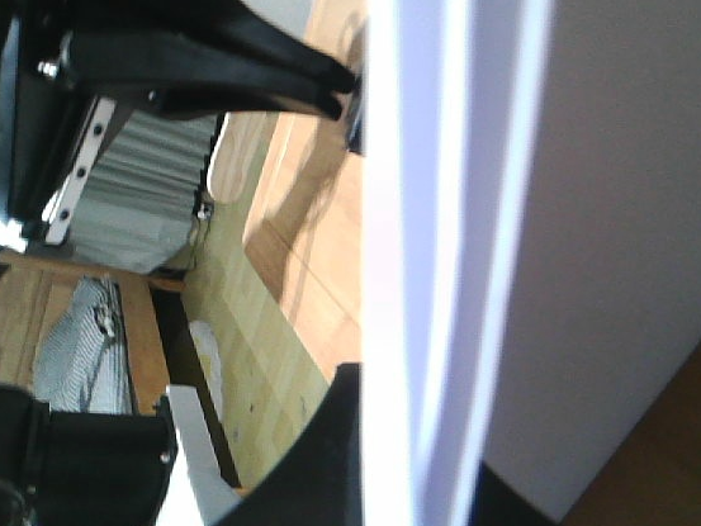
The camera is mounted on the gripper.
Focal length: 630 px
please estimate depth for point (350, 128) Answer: 18.2 centimeters.
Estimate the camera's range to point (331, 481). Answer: 7.7 centimeters.
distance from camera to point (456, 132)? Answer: 7.7 centimeters.
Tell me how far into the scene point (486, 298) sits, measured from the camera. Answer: 7.4 centimeters.
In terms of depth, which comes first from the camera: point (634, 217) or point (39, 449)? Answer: Point (634, 217).
